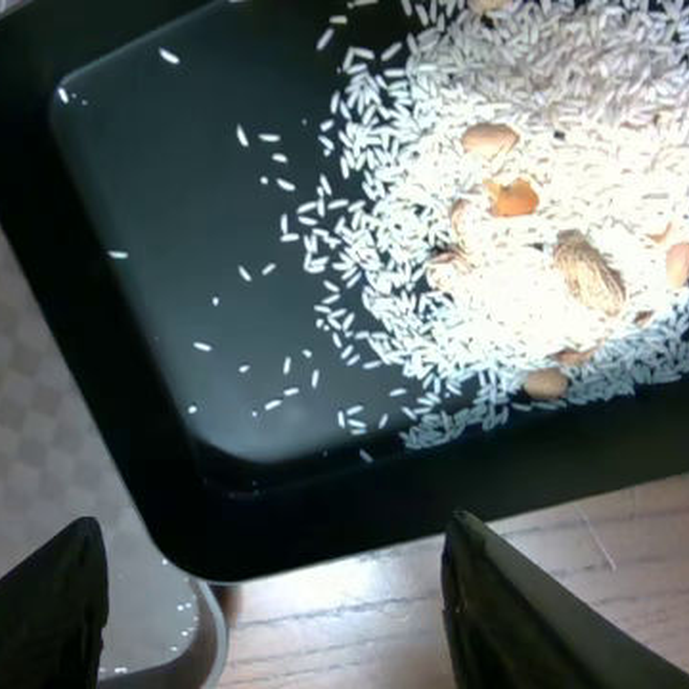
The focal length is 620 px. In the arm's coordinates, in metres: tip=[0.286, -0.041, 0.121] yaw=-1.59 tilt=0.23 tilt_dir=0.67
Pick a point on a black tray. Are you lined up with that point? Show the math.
Black tray: at (152, 383)
Going straight down, the gripper lands at: (319, 349)
Gap right in the image ≈ -0.062 m
Gap up in the image ≈ -0.015 m
Image right, in the arm's axes = (cos(yaw), sin(yaw)) = (cos(-1.59), sin(-1.59)) = (-0.019, -1.000)
Image up, in the arm's axes = (-sin(yaw), cos(yaw)) = (1.000, -0.019)
Move = gap right * image right + gap up * image up = -0.062 * (-0.019, -1.000) + (-0.015) * (1.000, -0.019) = (-0.014, 0.062) m
Goal = tip + move = (0.286, -0.041) + (-0.014, 0.062) = (0.272, 0.021) m
Distance to move = sqrt((-0.014)^2 + 0.062^2) = 0.064 m
Lined up (within 0.02 m)? 0.064 >= 0.02, so no
